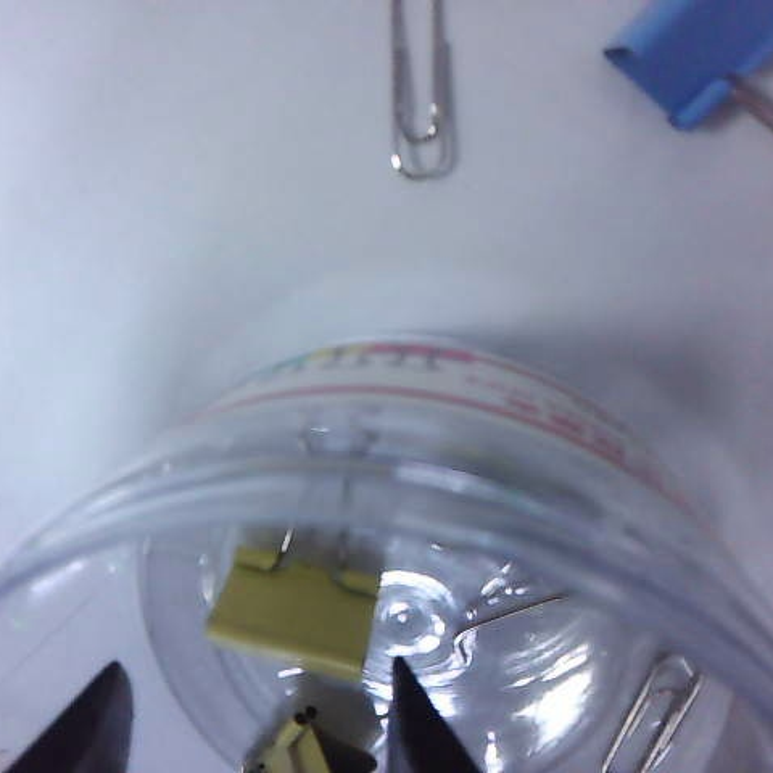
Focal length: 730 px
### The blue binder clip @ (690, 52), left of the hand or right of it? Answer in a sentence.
With respect to the fingers, the blue binder clip @ (690, 52) is located on the right.

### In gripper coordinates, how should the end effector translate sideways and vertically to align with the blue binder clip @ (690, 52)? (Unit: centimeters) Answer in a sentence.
The alignment correction needed for the blue binder clip @ (690, 52) in the gripper's frame is 5.4 cm to the right and 6.9 cm up.

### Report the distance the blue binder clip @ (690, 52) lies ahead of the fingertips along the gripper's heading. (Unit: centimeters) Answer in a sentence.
Moving straight along its axis, the tool tip reaches the level of the blue binder clip @ (690, 52) after 4.2 cm.

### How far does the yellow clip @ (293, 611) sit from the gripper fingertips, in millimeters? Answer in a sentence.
The gap between the jaw tips and the yellow clip @ (293, 611) is about 17 mm.

